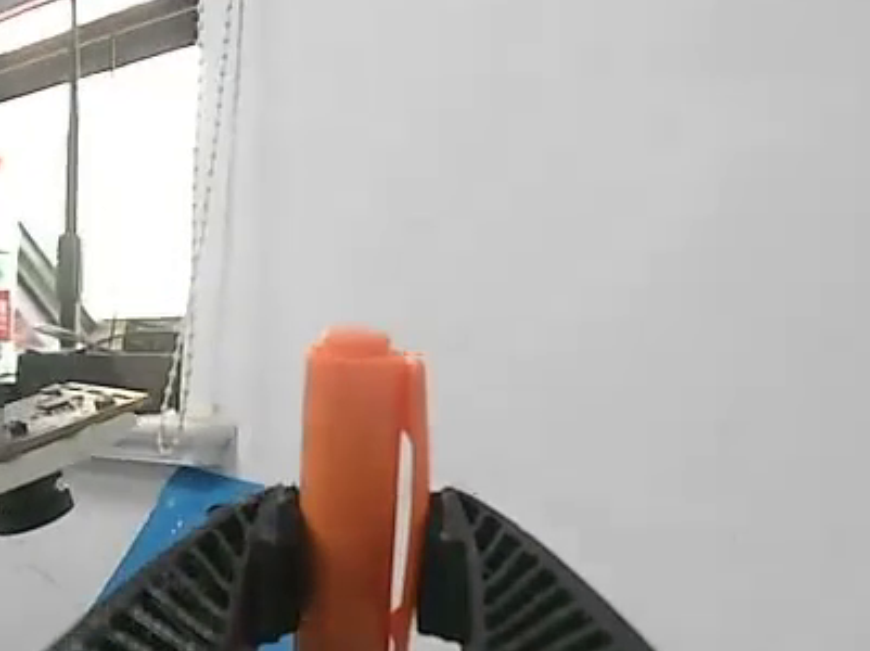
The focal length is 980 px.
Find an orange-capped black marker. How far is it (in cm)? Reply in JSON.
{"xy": [367, 391], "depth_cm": 11.8}
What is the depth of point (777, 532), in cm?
47.3
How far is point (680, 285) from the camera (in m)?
0.51
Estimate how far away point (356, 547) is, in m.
0.12
